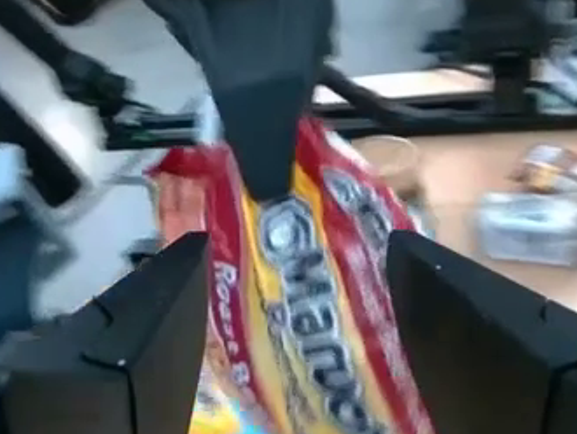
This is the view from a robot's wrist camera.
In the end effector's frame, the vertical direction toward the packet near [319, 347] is down.
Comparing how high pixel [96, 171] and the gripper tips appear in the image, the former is higher.
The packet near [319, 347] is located 58 mm from the end effector's fingertips.
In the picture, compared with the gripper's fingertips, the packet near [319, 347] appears lower.
